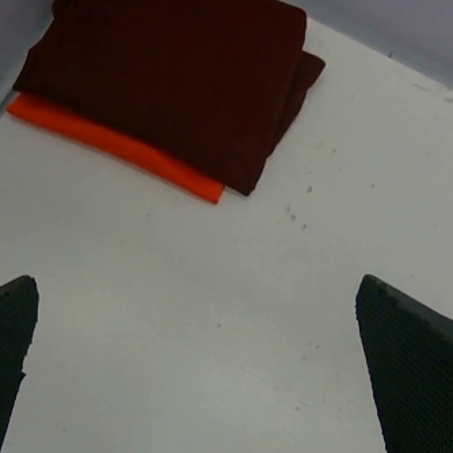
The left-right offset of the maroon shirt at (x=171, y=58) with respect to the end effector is 3.8 centimeters to the left.
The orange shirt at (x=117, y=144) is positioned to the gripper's left.
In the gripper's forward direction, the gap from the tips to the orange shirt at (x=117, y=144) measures 32.0 centimeters.
